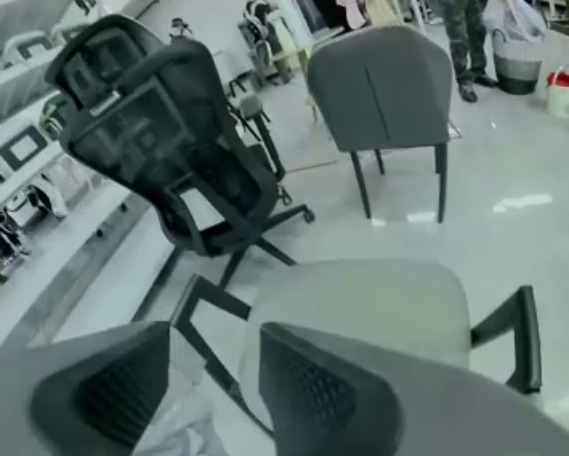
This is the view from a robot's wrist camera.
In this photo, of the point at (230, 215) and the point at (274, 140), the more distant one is the point at (274, 140).
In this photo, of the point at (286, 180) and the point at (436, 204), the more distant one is the point at (286, 180).
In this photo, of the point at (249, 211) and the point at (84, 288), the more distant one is the point at (84, 288).
